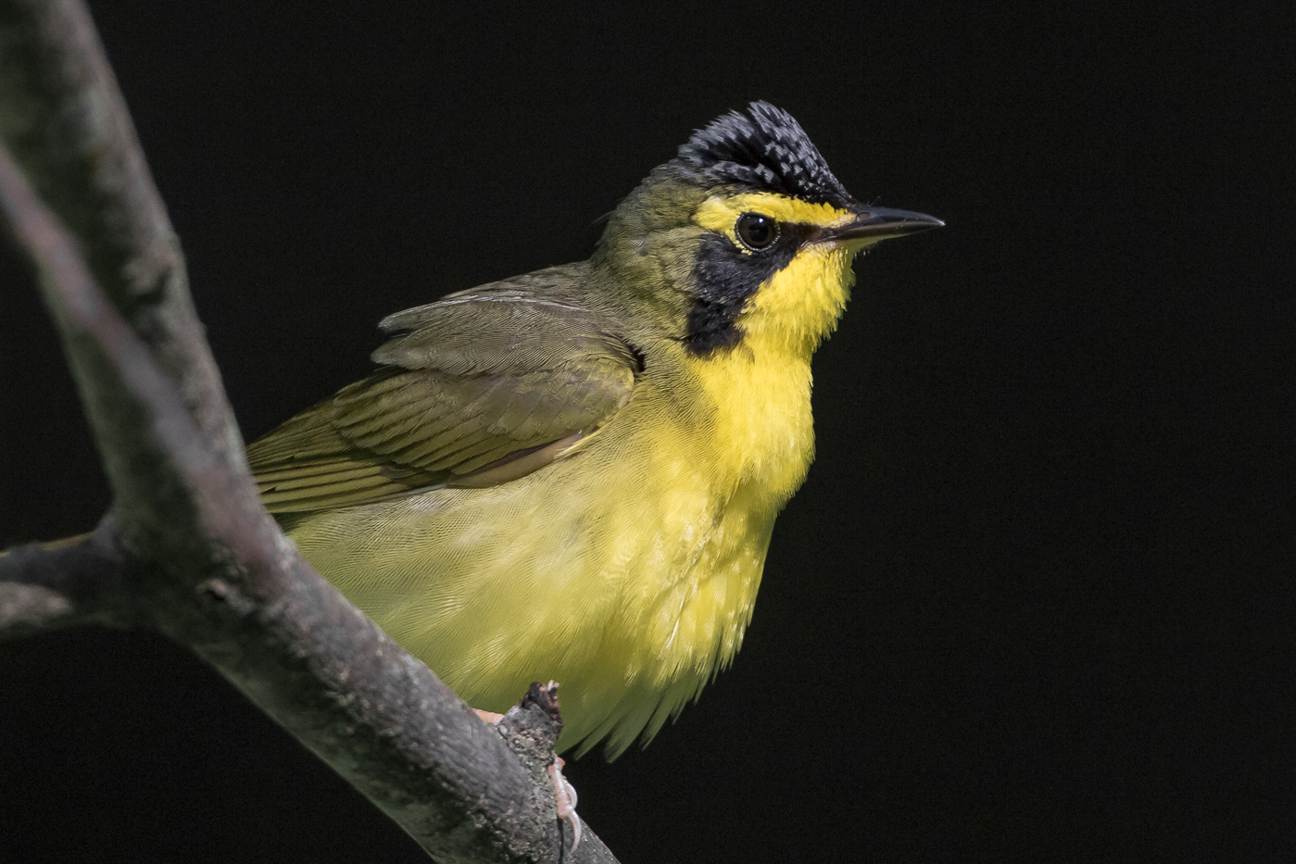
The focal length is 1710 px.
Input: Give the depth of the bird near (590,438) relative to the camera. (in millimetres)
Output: 209
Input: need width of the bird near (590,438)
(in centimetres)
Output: 5
